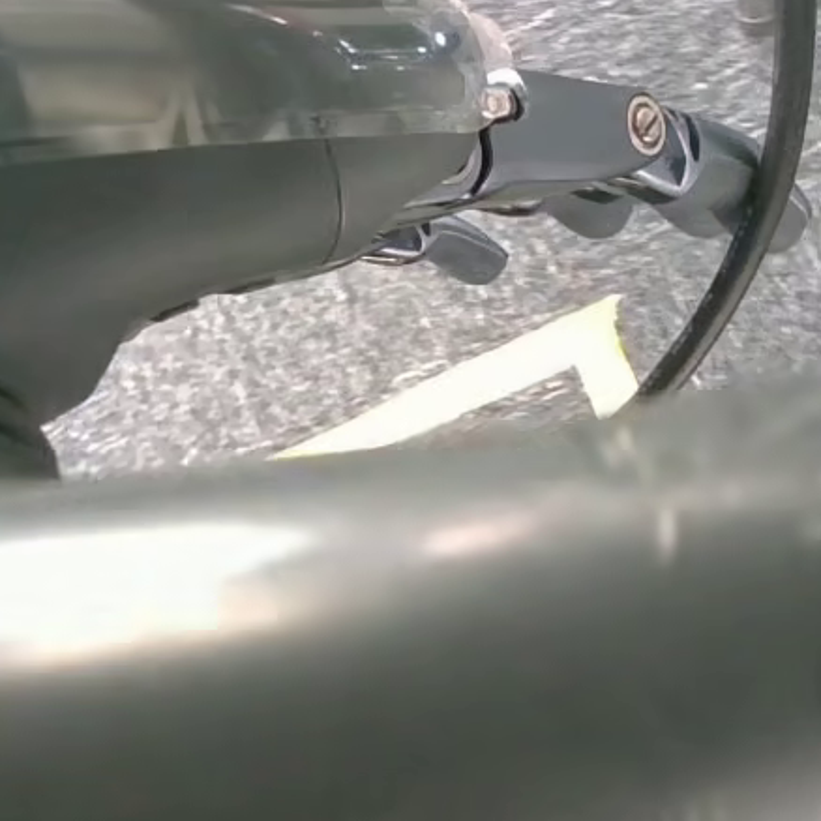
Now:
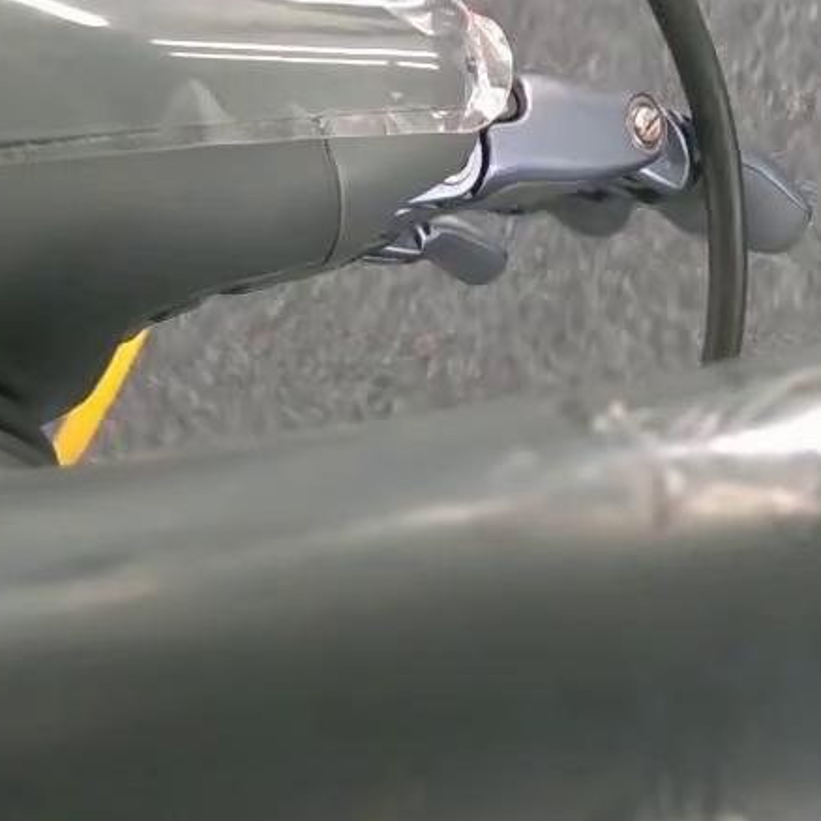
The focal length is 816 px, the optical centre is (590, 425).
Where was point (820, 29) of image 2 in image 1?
out of view
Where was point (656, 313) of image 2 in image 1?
[623, 43]
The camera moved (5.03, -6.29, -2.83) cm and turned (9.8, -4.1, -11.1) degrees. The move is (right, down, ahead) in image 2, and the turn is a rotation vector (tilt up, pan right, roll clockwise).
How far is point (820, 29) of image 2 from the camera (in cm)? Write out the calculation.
Same point in image 1: out of view, so can't triangulate
Estimated depth: about 56.6 cm
